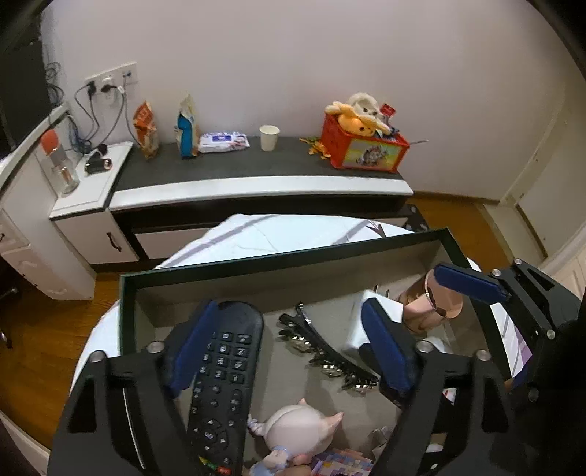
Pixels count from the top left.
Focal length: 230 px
| camera-to-black hair clip near (325, 351) distance | 14.7 centimetres |
| the paper cup near (269, 137) distance to camera | 78.3 centimetres |
| camera distance difference the low dark-topped cabinet near (256, 164) vs the black remote near (223, 370) | 64.8 centimetres |
